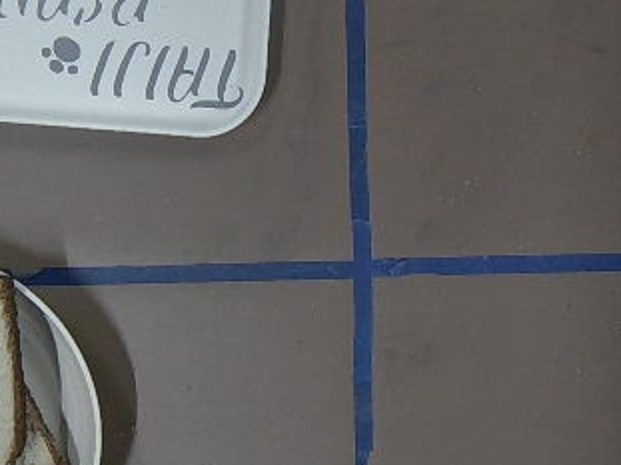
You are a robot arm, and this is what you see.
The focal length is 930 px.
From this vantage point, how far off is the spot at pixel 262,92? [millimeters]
496 mm.
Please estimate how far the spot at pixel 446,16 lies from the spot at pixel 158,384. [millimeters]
252 mm.
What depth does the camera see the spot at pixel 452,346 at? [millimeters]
507 mm.
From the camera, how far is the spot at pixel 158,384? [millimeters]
510 mm.
